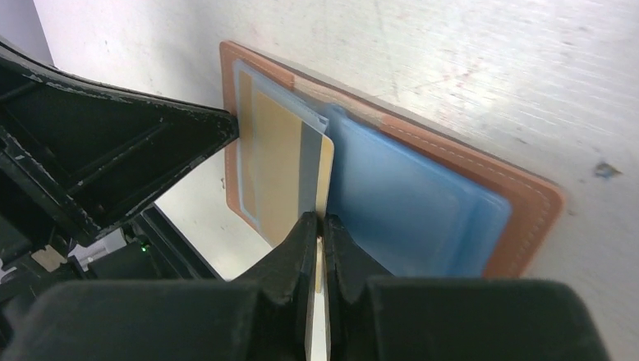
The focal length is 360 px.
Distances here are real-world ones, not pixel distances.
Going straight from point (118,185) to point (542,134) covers 6.4 inches.
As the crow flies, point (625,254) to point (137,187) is 7.0 inches.
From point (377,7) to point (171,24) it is 5.7 inches.
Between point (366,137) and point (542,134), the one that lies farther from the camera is point (366,137).
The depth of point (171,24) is 8.1 inches.
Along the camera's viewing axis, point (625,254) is 3.5 inches out.
